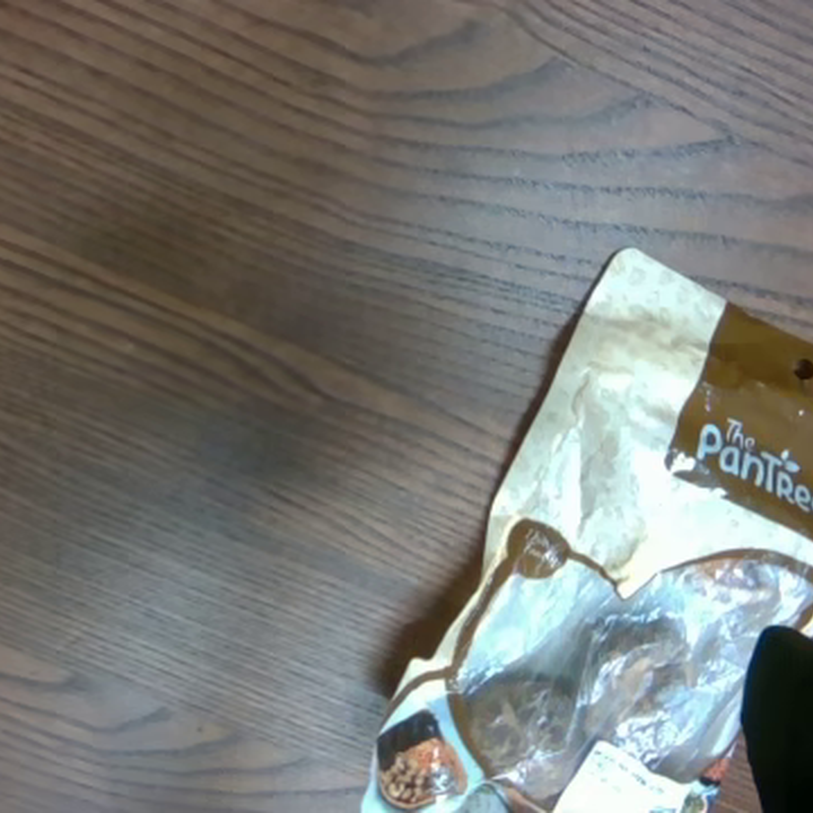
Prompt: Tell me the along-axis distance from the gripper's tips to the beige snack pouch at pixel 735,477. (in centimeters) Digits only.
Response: 13.9

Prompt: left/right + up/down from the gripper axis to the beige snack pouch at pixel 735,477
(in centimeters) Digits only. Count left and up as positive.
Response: -12.9, -5.5

